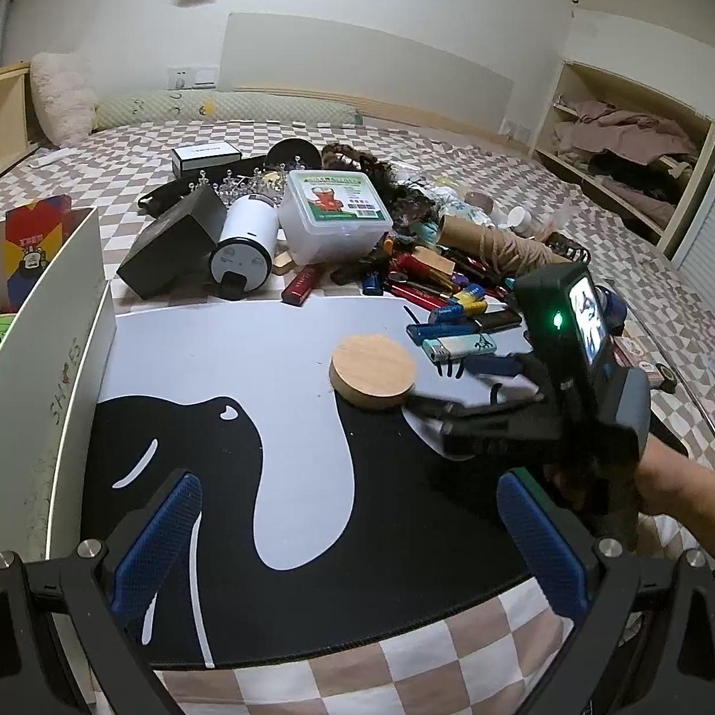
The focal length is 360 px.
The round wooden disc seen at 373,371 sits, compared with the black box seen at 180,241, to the right in the photo.
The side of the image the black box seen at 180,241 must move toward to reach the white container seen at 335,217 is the right.
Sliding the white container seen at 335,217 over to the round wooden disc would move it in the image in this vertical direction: down.
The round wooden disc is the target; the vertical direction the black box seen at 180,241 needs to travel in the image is down.
